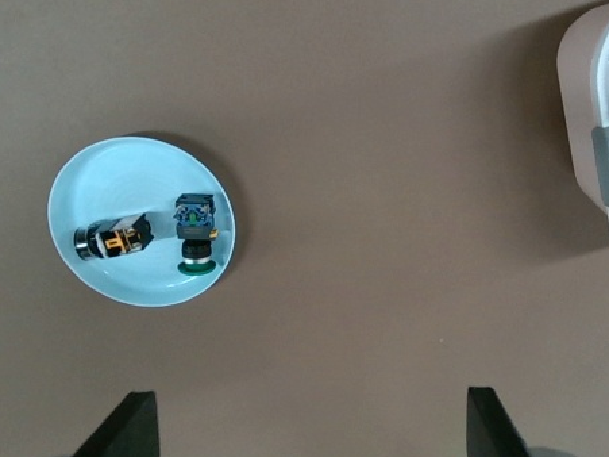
So how far away from us is the plate seen at 116,175 in this picture, in cm? Tell me briefly.
About 53.8 cm.
So how far away from us is pixel 250,245 in this picture, in cm? Tell me briefly.
About 56.3 cm.
So how far away from us is pixel 370,391 in this picture, in cm? Tell me briefly.
About 63.0 cm.
So how far away from us is pixel 208,422 in this picture, in cm? Tell me briefly.
About 65.7 cm.
So how far away from us is pixel 584,314 in this picture, in cm? Tell me briefly.
About 57.6 cm.
